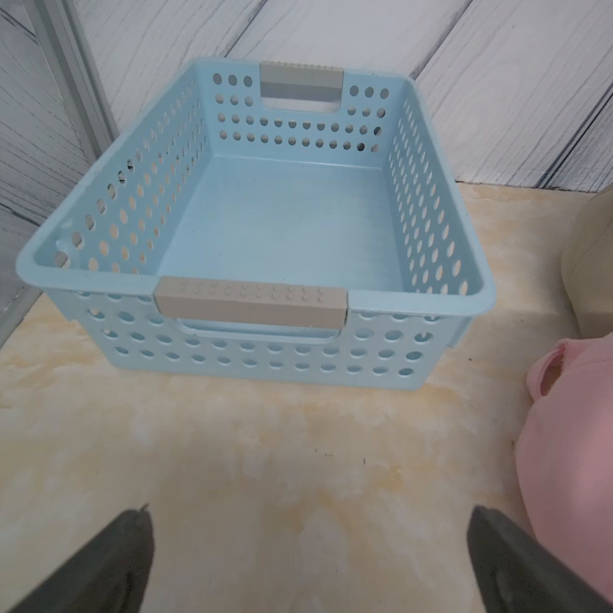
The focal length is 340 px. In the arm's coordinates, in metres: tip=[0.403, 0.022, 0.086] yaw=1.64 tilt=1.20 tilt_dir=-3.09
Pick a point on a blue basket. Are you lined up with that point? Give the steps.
Blue basket: pixel (249, 308)
Where the gripper would land if lowered straight down: (292, 568)
Offset right in the image ≈ -0.021 m
Offset up in the image ≈ 0.074 m
Image right, in the arm's axes = (cos(yaw), sin(yaw)) = (cos(1.64), sin(1.64)) = (-0.069, 0.998)
Image up, in the arm's axes = (-sin(yaw), cos(yaw)) = (-0.998, -0.069)
Move = offset right × image right + offset up × image up = -0.021 × (-0.069, 0.998) + 0.074 × (-0.998, -0.069) = (-0.072, -0.026) m
Goal = tip + move = (0.403, 0.022) + (-0.072, -0.026) = (0.331, -0.004) m
Distance to move = √((-0.072)² + (-0.026)²) = 0.077 m
Lined up (within 0.02 m)? 0.077 ≥ 0.02, so no
